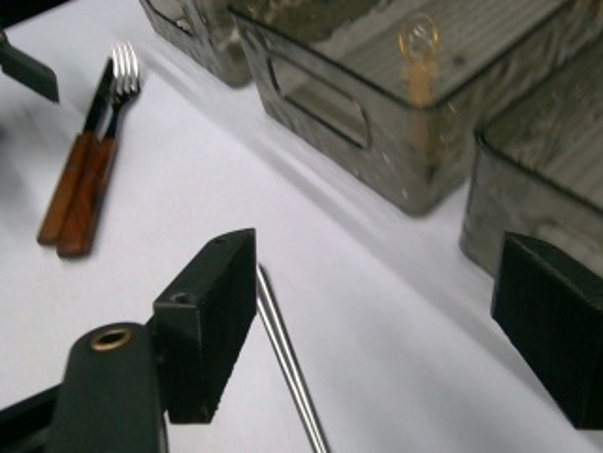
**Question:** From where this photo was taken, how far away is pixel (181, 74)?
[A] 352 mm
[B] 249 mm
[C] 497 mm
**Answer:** A

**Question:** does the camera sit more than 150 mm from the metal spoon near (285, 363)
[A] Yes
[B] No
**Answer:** A

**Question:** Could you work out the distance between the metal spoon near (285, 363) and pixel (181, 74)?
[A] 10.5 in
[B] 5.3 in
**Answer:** A

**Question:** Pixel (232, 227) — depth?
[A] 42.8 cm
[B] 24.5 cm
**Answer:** B

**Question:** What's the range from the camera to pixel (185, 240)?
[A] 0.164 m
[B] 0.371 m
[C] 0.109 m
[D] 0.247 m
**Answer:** D

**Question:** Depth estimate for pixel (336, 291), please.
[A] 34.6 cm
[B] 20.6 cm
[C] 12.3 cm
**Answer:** B

